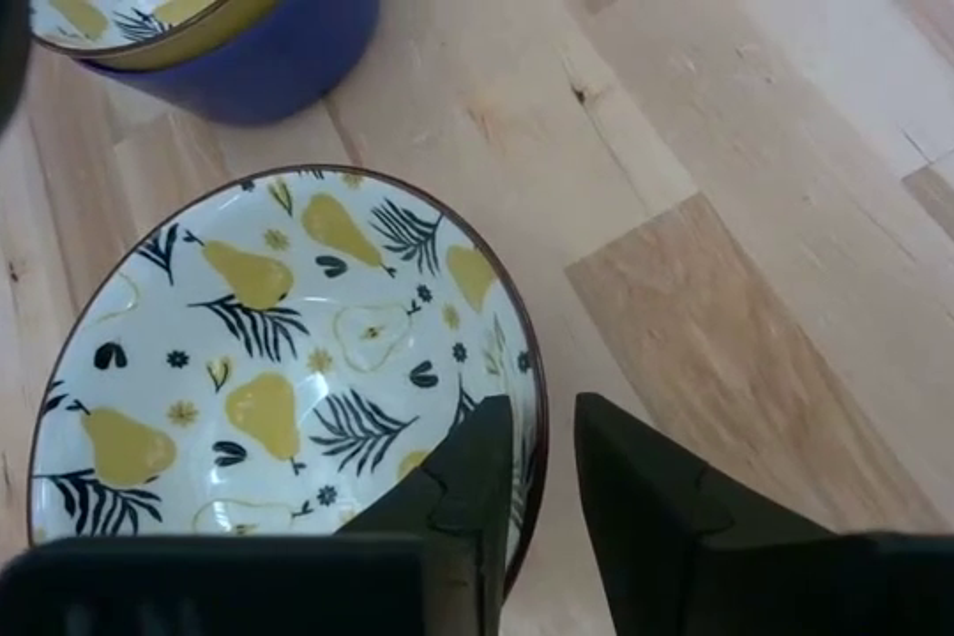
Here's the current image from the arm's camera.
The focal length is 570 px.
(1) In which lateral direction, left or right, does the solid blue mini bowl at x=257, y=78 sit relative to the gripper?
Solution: Left.
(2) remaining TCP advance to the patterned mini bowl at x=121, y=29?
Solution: 13.5 cm.
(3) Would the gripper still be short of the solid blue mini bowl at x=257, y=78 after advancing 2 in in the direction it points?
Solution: Yes.
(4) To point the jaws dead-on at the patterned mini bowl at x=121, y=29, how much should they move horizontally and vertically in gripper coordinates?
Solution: Left 14.8 cm / up 8.6 cm.
